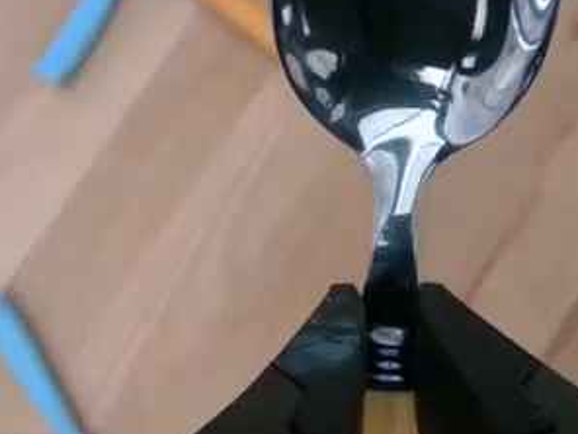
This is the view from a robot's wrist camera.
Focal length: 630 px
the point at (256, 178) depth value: 31.0 cm
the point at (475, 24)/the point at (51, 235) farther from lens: the point at (51, 235)
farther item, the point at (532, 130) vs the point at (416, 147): the point at (532, 130)
